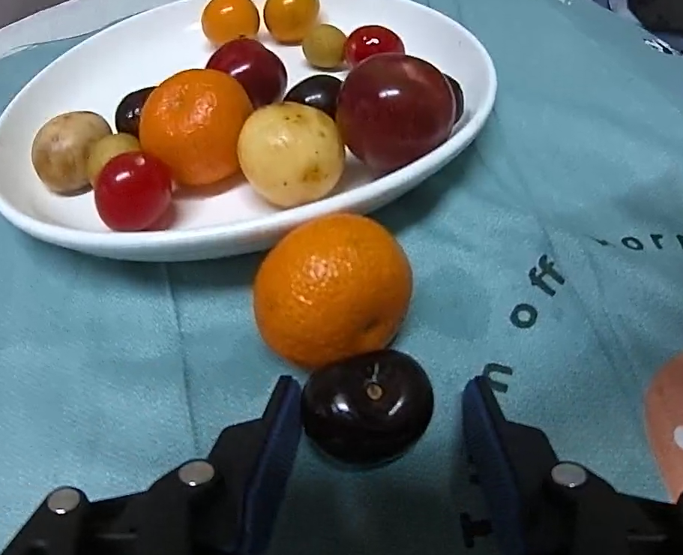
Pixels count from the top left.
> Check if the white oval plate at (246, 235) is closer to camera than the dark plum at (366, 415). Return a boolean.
false
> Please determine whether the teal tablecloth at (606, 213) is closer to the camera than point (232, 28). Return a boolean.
true
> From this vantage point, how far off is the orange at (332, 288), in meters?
0.110 meters
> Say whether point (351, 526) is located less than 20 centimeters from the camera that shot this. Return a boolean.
true
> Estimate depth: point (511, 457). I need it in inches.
3.2 inches
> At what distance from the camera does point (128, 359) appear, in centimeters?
13.6 centimeters
